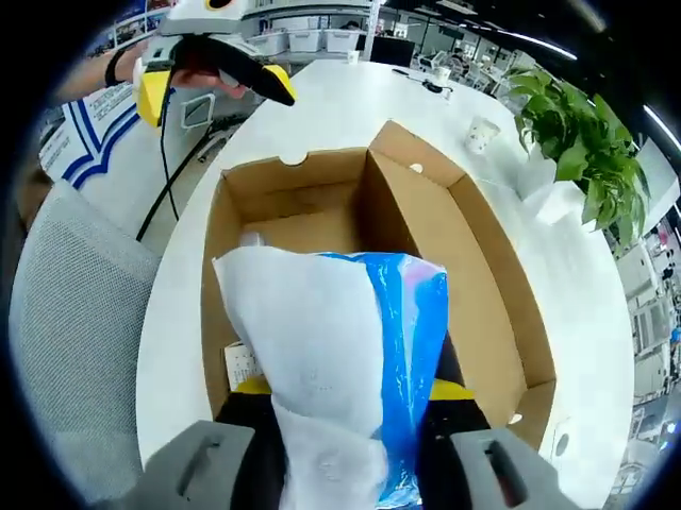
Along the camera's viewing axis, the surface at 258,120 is 15.3 inches out.
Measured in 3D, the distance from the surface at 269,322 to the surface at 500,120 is 43.1 inches.
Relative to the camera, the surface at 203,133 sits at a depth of 58.6 inches.
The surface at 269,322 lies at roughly 2.7 inches from the camera.
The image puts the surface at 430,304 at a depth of 3.6 inches.
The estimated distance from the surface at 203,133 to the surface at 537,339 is 99.9 inches.
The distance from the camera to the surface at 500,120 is 25.0 inches.
